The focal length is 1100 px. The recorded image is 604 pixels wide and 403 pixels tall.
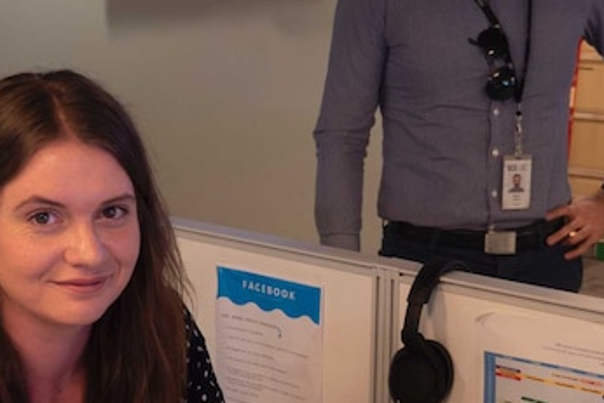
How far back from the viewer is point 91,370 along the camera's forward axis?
1.30 m

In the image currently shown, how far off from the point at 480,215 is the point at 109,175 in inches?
40.7

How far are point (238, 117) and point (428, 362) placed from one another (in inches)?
103

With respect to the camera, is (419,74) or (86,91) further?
(419,74)

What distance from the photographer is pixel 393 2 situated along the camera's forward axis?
83.1 inches

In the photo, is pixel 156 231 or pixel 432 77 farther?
pixel 432 77

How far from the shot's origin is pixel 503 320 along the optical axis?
1.29m

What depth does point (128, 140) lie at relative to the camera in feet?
4.22

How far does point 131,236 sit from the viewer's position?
1261 mm

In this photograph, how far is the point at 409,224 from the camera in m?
2.16

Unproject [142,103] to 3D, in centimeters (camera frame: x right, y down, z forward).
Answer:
(-61, -37, 419)

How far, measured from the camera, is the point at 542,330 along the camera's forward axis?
126 cm

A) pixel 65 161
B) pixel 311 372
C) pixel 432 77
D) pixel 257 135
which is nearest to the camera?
pixel 65 161

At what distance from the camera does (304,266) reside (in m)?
1.45

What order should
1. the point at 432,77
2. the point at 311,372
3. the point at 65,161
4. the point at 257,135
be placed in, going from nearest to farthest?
1. the point at 65,161
2. the point at 311,372
3. the point at 432,77
4. the point at 257,135

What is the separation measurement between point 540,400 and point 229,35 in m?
2.73

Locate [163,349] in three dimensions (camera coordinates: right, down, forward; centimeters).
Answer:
(-16, 17, 130)

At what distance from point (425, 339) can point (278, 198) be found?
8.22 feet

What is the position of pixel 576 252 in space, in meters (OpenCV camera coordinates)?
(0.55, 0.10, 2.20)

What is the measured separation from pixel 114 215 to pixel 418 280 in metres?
0.37

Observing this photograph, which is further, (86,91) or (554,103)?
(554,103)

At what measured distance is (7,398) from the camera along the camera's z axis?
122 cm

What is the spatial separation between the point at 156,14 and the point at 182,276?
2717 millimetres
